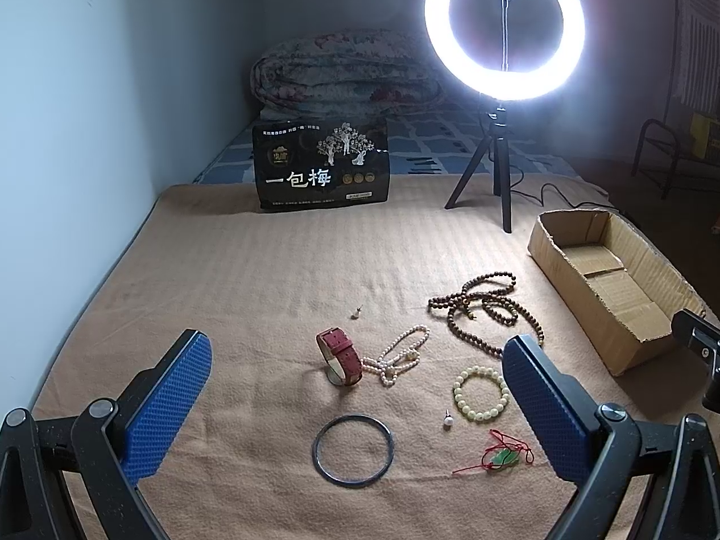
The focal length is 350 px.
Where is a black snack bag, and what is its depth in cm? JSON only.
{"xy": [321, 167], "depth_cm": 59.2}
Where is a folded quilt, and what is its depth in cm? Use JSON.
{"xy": [347, 71], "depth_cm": 114.2}
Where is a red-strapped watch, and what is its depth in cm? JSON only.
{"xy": [340, 356], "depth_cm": 29.6}
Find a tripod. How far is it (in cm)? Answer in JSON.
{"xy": [501, 130], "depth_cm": 52.0}
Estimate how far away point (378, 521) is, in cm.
20.5
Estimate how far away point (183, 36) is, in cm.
68.4
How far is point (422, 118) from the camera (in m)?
1.194
